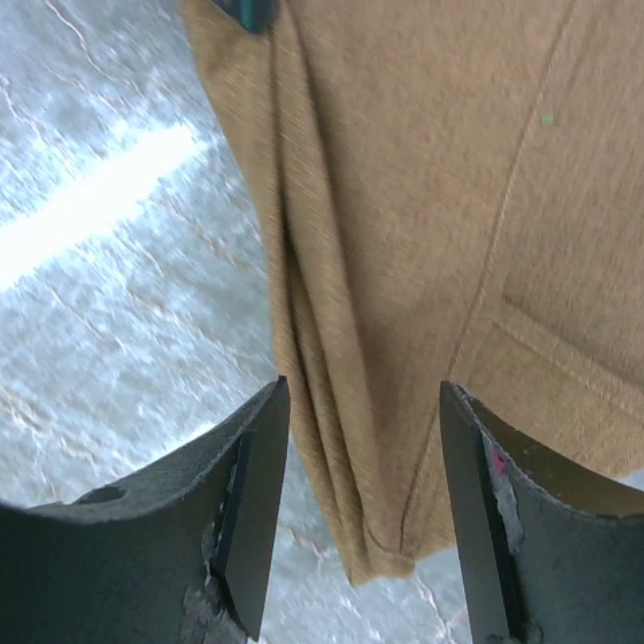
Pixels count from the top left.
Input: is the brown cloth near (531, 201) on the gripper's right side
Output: Yes.
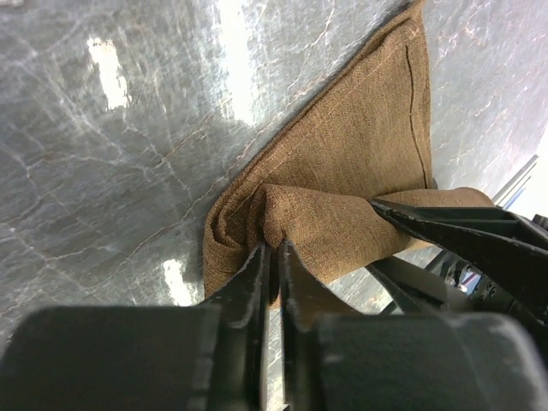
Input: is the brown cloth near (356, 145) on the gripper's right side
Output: Yes.
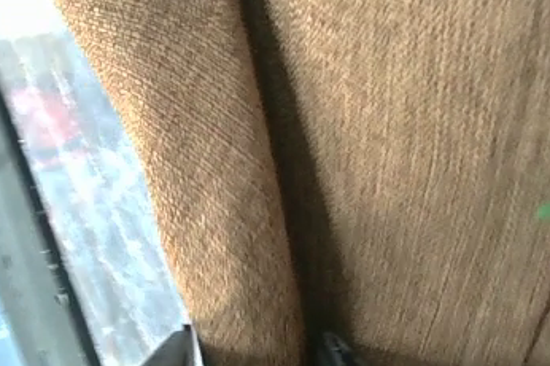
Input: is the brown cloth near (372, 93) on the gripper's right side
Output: Yes.
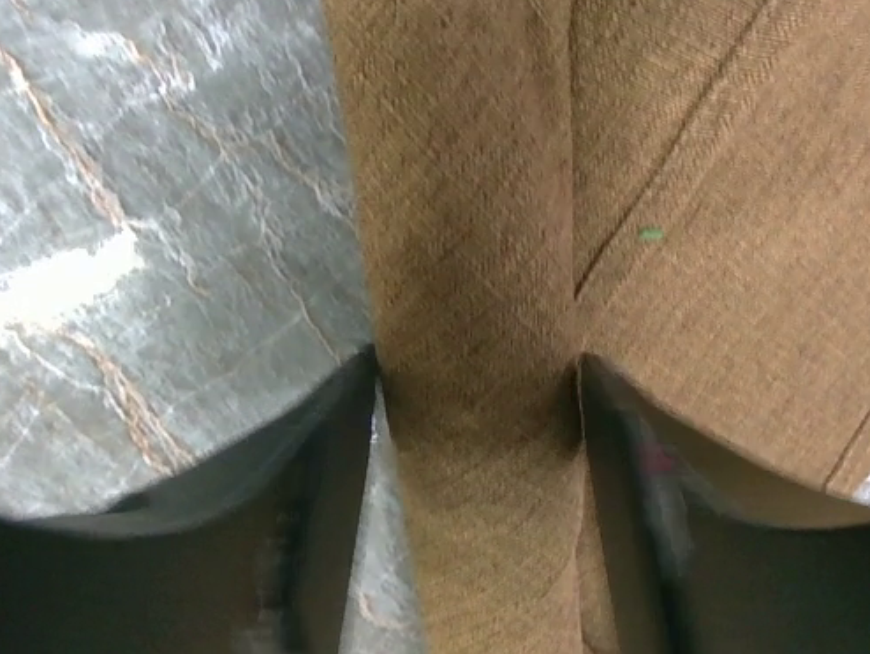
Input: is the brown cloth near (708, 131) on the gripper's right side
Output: Yes.
